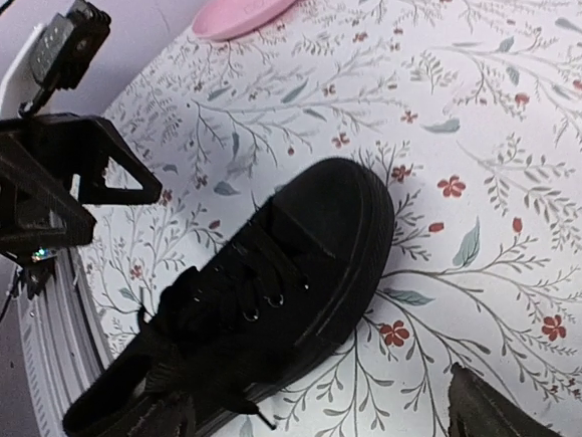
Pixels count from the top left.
Prompt: gripper close to the black shoe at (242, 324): should it move right or left to back off? Return JSON.
Response: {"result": "right"}

Prompt: Which sideways direction, as seen in the image, moves the gripper toward the floral cloth at (483, 93)? Return JSON.
Response: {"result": "right"}

Prompt: Toward the black shoe in the image: is the floral cloth at (483, 93) moved up or down? Return JSON.
Response: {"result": "down"}

